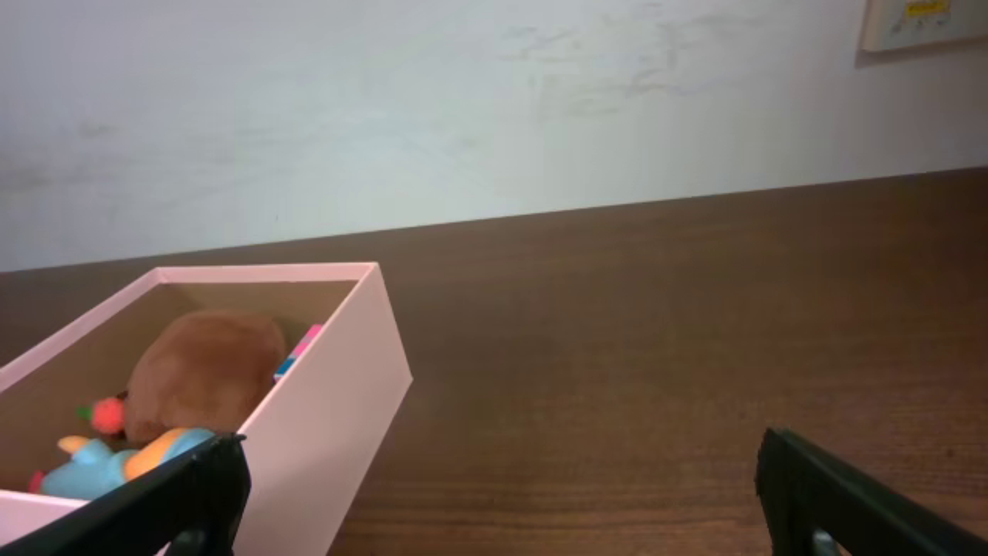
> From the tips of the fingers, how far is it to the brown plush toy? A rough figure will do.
29 cm
